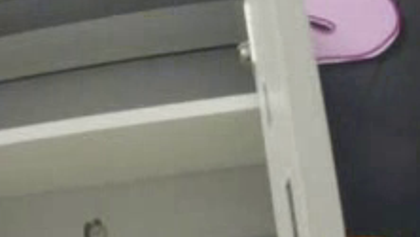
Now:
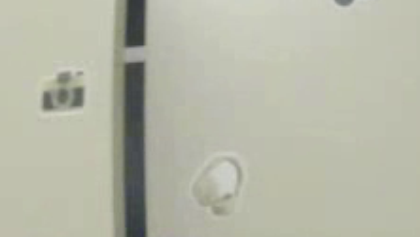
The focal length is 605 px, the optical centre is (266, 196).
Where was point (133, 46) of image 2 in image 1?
out of view
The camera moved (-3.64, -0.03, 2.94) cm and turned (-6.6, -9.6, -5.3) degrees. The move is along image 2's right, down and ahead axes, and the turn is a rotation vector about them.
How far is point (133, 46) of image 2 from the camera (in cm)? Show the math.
In image 1: out of view, so can't triangulate
Estimated depth ≈ 48.2 cm
